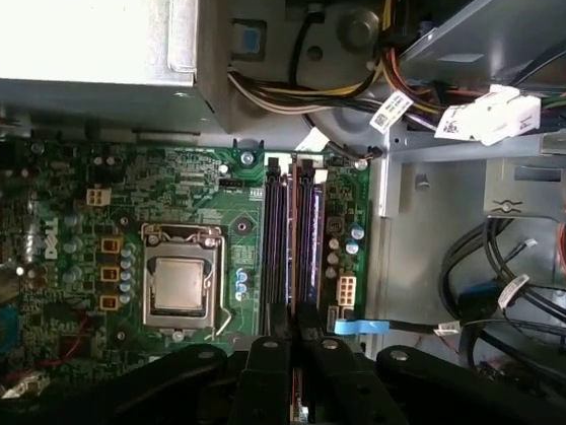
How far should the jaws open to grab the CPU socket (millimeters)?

Maybe 48 millimeters.

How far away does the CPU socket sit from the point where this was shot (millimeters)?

252 millimeters from the camera.

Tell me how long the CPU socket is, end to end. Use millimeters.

Approximately 67 millimeters.

